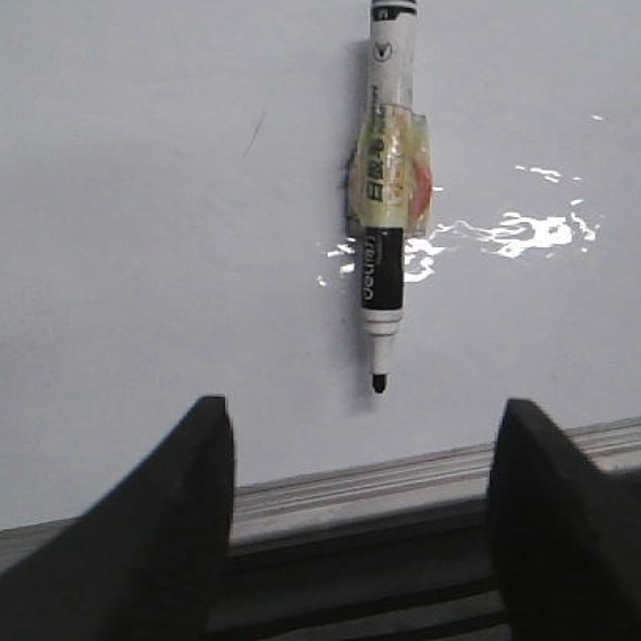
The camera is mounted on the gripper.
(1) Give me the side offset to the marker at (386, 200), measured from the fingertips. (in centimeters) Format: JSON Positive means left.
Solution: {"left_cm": -0.9}
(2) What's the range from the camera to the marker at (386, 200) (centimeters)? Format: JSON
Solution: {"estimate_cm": 24.2}
